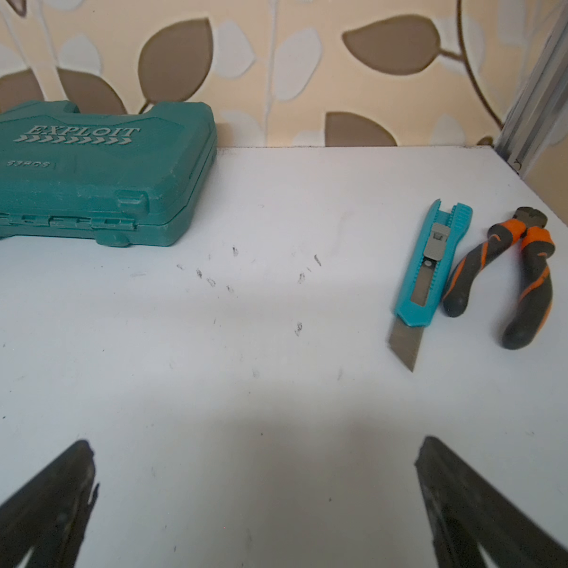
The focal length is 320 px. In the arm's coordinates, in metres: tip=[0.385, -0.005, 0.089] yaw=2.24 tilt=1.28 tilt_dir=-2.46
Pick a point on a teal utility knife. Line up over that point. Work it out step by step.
Teal utility knife: at (445, 227)
Going straight down, the gripper lands at: (256, 526)
Gap right in the picture ≈ 0.163 m
Gap up in the picture ≈ 0.193 m
Picture right, in the arm's axes = (cos(yaw), sin(yaw)) = (cos(2.24), sin(2.24)) = (-0.620, 0.784)
Picture up, in the arm's axes = (-sin(yaw), cos(yaw)) = (-0.784, -0.620)
Move = gap right · picture right + gap up · picture up = 0.163 · (-0.620, 0.784) + 0.193 · (-0.784, -0.620) = (-0.252, 0.008) m
Goal = tip + move = (0.385, -0.005) + (-0.252, 0.008) = (0.133, 0.003) m
Length of the move = √((-0.252)² + 0.008²) = 0.252 m
Already lined up (within 0.02 m)? 0.252 ≥ 0.02, so no
